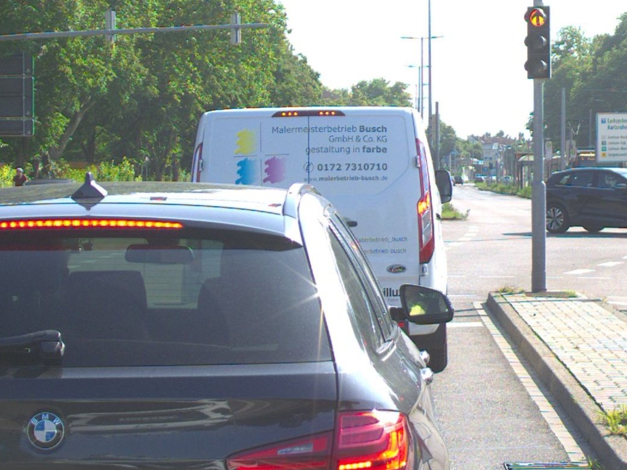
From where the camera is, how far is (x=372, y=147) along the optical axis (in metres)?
14.7

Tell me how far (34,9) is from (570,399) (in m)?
47.4

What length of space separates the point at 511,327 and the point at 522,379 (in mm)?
4709

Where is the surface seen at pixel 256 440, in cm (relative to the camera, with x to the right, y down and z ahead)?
(-12, 45, 459)

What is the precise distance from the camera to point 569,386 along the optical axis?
13885 millimetres

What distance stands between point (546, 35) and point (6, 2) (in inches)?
1508

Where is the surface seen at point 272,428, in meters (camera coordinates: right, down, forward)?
(-0.09, 0.42, 4.59)

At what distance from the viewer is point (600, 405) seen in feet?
40.1

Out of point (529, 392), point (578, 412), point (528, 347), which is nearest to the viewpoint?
point (578, 412)

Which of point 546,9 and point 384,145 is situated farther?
point 546,9

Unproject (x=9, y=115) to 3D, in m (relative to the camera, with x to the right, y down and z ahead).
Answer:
(-9.43, -3.71, 64.68)

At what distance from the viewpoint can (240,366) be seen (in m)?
4.59

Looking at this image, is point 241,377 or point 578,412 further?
point 578,412

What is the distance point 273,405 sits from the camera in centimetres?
454

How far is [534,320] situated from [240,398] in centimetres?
1465

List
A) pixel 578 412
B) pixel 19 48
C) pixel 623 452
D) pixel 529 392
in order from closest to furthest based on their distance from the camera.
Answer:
pixel 623 452, pixel 578 412, pixel 529 392, pixel 19 48

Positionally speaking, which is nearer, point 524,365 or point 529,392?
point 529,392

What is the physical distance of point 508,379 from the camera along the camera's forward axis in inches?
586

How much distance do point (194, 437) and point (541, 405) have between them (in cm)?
884

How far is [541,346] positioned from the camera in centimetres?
1694

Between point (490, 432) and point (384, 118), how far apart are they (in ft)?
11.3

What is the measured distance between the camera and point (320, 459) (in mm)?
4555

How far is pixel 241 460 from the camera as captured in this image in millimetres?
4554
